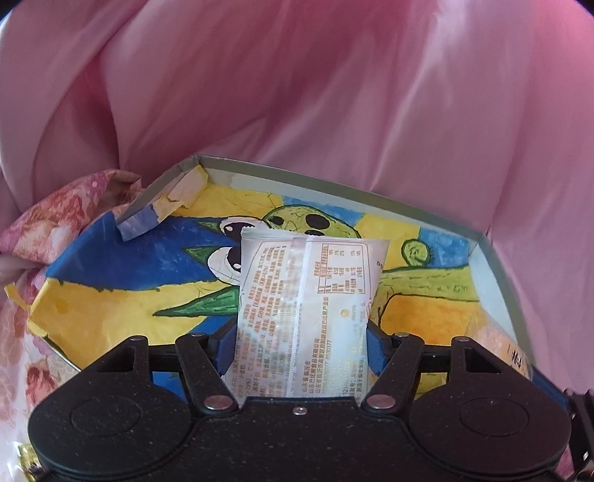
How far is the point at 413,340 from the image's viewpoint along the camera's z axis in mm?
93

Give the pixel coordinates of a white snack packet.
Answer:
(312, 289)

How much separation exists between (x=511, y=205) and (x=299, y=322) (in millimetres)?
326

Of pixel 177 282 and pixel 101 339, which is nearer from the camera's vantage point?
pixel 101 339

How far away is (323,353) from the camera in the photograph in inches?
4.81

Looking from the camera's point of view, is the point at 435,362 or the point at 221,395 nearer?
the point at 221,395

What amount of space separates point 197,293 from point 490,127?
0.309 m

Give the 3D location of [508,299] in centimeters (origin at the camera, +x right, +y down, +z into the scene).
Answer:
(19.9, 4.2, 21.0)

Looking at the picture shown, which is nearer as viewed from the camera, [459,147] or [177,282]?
[177,282]

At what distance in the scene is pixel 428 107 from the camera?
0.219m

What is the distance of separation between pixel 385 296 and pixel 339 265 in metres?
0.096

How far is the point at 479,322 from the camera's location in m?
0.213

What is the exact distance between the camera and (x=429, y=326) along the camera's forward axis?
0.675 feet

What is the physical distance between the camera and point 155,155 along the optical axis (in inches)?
11.31

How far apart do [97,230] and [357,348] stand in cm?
19.3

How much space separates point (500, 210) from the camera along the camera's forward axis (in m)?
0.282

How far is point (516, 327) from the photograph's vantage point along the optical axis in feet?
0.606

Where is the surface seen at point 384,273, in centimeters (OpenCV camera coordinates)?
(7.6, 1.6, 24.3)

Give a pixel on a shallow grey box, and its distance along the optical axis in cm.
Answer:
(495, 261), 24.6 cm
